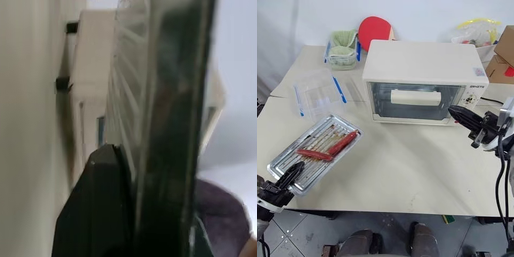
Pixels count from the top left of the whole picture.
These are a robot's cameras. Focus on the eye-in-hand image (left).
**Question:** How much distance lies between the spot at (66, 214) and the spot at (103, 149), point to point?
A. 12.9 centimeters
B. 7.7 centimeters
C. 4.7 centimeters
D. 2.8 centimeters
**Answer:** D

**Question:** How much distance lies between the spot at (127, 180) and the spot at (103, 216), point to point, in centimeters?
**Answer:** 1.1 centimeters

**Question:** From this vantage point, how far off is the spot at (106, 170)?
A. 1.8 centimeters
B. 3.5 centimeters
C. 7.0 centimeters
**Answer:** C

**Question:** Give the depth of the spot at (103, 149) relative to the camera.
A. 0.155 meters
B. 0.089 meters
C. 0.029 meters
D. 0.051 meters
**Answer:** B

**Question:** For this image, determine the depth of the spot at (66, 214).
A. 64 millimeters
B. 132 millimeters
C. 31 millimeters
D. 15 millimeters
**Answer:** A

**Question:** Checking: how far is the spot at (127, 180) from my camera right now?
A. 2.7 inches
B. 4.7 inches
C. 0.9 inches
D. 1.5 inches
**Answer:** A

